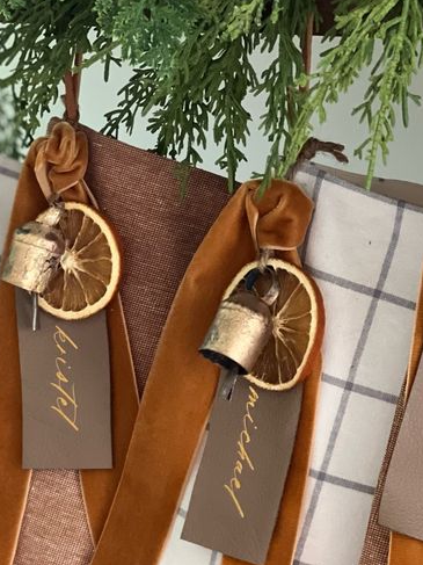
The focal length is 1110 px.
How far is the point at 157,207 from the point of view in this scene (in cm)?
69

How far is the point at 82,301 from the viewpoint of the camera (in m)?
0.69

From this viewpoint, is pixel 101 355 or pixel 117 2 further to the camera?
pixel 101 355

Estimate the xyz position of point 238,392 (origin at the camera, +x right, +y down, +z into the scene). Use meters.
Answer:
(0.02, 0.06, 0.63)

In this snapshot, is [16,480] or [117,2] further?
[16,480]

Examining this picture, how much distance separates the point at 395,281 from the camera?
609mm

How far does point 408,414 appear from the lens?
575 millimetres

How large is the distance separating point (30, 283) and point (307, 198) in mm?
175

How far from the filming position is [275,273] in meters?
0.62

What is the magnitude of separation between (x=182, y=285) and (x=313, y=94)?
17 cm

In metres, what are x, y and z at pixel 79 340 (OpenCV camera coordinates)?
(-0.08, 0.04, 0.69)

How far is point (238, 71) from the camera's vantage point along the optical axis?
1.99ft

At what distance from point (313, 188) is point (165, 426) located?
0.53 ft

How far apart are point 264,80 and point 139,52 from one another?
0.31 feet

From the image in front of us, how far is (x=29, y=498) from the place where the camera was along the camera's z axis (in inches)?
27.6

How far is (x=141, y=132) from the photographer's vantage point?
3.43 ft

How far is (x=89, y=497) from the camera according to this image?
0.69m

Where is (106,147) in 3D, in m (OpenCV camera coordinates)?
(-0.07, -0.08, 0.70)

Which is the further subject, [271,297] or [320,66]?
[271,297]

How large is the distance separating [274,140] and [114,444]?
0.23 meters

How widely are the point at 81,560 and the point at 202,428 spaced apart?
13cm
